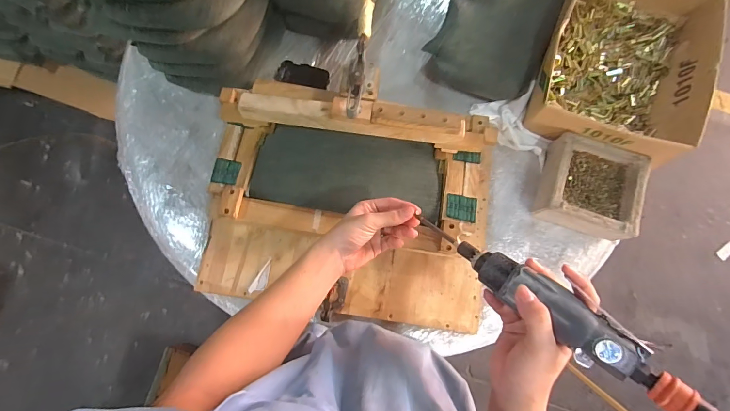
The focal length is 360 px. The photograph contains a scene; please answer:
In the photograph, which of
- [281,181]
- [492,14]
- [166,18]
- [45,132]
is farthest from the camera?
[45,132]

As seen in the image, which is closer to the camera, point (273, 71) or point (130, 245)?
point (273, 71)

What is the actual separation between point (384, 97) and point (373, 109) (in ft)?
0.500

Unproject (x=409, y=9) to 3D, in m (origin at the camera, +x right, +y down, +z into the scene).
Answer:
(0.106, -0.464, 0.846)

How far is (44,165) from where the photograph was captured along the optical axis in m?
1.533

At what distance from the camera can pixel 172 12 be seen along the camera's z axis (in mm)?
512

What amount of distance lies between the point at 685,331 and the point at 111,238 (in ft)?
7.866

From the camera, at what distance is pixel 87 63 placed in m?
1.306

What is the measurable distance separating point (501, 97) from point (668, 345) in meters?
1.445

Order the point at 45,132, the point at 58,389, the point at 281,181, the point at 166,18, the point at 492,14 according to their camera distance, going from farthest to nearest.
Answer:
the point at 45,132 → the point at 58,389 → the point at 492,14 → the point at 281,181 → the point at 166,18

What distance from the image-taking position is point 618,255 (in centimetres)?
144.5

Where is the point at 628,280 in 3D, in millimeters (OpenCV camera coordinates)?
(1065, 304, 1440)

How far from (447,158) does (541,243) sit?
0.854 feet

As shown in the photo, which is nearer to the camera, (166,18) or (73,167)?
(166,18)

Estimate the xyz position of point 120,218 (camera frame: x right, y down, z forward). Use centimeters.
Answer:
(-103.0, 5.6, 150.6)

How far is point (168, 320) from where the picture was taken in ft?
4.687

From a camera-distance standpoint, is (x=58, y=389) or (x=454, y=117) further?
(x=58, y=389)

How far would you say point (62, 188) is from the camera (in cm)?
153.7

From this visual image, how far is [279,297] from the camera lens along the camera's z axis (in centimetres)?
43.7

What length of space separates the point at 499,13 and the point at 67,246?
1807 millimetres

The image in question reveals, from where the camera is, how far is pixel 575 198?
72.1cm

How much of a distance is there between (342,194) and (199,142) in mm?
344

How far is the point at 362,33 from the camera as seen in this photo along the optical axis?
23.70 inches
